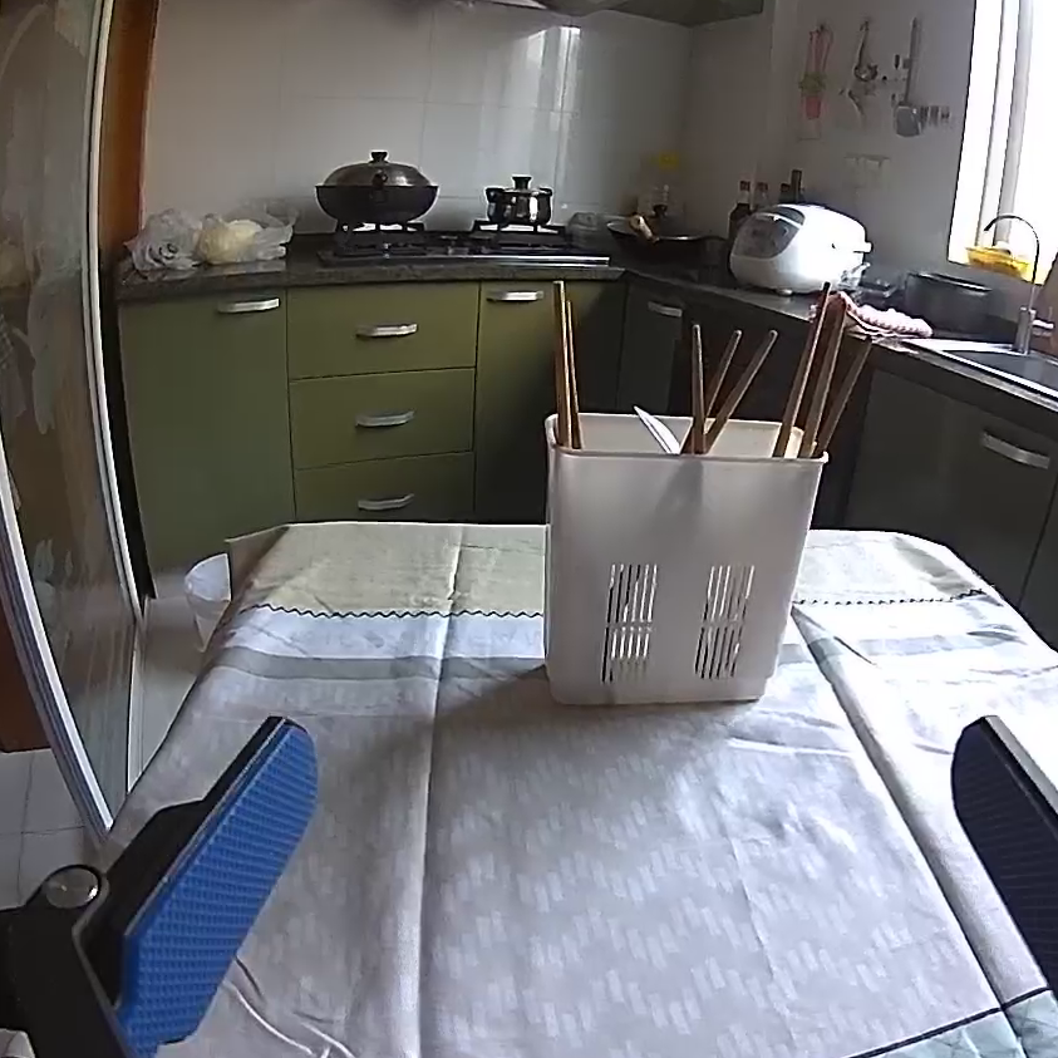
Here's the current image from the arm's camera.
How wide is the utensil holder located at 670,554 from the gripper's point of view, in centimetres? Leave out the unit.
13.7
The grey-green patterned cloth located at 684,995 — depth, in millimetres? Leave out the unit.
266
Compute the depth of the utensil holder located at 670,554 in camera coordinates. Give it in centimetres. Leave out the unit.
40.1
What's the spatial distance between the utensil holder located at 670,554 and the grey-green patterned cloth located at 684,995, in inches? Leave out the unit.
8.6
